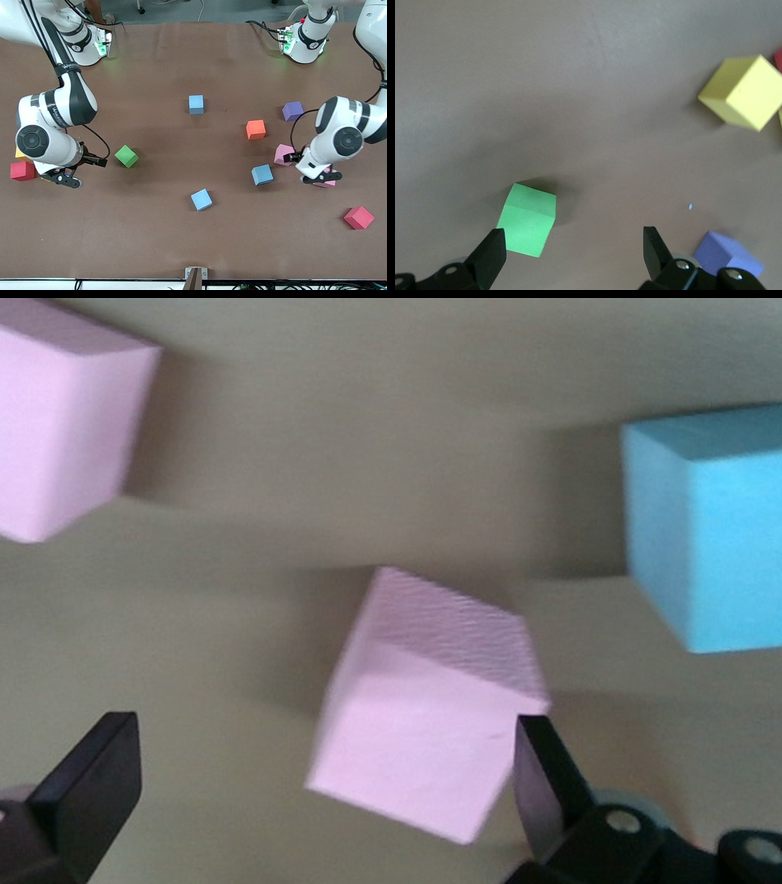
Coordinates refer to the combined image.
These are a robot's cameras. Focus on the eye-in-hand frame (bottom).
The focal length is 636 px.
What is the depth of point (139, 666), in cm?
27.8
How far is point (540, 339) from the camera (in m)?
0.223
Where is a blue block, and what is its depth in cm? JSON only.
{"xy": [755, 526], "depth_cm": 17.7}
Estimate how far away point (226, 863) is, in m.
0.310
